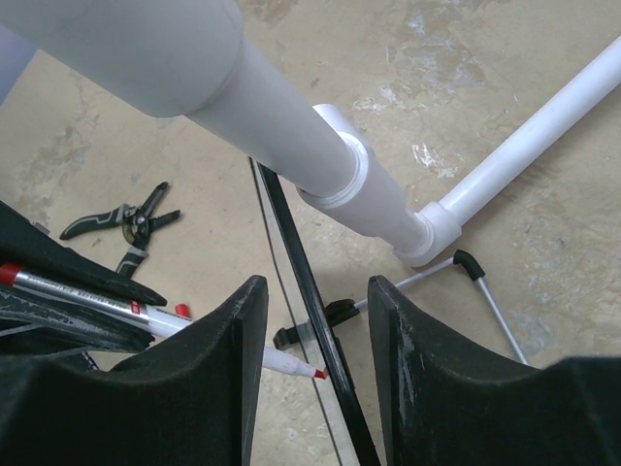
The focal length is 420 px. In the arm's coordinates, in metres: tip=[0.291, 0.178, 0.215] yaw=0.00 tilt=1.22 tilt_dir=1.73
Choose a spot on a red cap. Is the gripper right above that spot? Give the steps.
Red cap: at (10, 269)
Going straight down, the gripper lands at: (316, 313)
Error right in the picture ≈ -0.103 m
Error up in the picture ≈ 0.016 m
Picture right, in the arm's axes = (cos(yaw), sin(yaw)) = (cos(0.00), sin(0.00)) = (1.000, 0.000)
Picture up, in the arm's axes = (-sin(yaw), cos(yaw)) = (0.000, 1.000)
Move = error right * picture right + error up * picture up = -0.103 * (1.000, 0.000) + 0.016 * (0.000, 1.000) = (-0.103, 0.016) m
Goal = tip + move = (0.291, 0.178) + (-0.103, 0.016) = (0.188, 0.194) m
Distance to move = sqrt((-0.103)^2 + 0.016^2) = 0.104 m
Lined up (within 0.02 m)? 0.104 >= 0.02, so no
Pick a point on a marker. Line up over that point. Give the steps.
Marker: at (135, 313)
Going straight down, the gripper lands at: (316, 313)
Error right in the picture ≈ -0.070 m
Error up in the picture ≈ 0.003 m
Picture right, in the arm's axes = (cos(yaw), sin(yaw)) = (cos(0.00), sin(0.00)) = (1.000, 0.000)
Picture up, in the arm's axes = (-sin(yaw), cos(yaw)) = (0.000, 1.000)
Move = error right * picture right + error up * picture up = -0.070 * (1.000, 0.000) + 0.003 * (0.000, 1.000) = (-0.070, 0.003) m
Goal = tip + move = (0.291, 0.178) + (-0.070, 0.003) = (0.221, 0.181) m
Distance to move = sqrt((-0.070)^2 + 0.003^2) = 0.070 m
Lined up already (within 0.02 m)? 0.070 >= 0.02, so no
